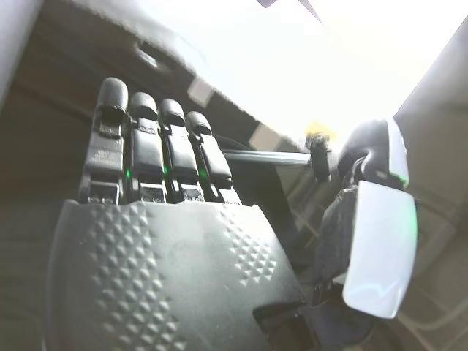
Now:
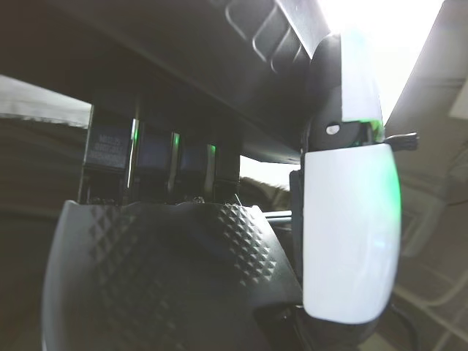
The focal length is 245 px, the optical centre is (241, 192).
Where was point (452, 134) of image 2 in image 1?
out of view
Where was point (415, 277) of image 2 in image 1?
[411, 299]
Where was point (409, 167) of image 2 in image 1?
[426, 186]
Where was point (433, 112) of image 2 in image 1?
[460, 136]
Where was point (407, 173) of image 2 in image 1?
[422, 191]
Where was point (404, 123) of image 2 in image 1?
[429, 141]
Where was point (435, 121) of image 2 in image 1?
[460, 144]
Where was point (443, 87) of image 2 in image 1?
out of view
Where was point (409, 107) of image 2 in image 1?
[436, 127]
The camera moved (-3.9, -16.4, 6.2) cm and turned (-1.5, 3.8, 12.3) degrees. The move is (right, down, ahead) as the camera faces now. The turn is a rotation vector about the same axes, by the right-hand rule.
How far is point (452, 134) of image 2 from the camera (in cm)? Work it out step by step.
In image 1: out of view, so can't triangulate
Estimated depth ~ 145.8 cm
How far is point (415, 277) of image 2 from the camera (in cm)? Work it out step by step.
In image 1: (411, 299)
Lens distortion: small
Corrected for the turn = (411, 299) rotated by (1.5, -3.8, -12.3) degrees = (404, 252)
Shift in y = 252 - 277 = -25 px
Pixels from centre = 252 - 192 = 60 px
Depth = (focal length * move down - pixels from centre * move ahead) / shift = (245 * (-16.4) - 60 * 6.2) / (-25) = (-4018 - 372) / (-25) = -4390 / (-25) = 175.6 cm
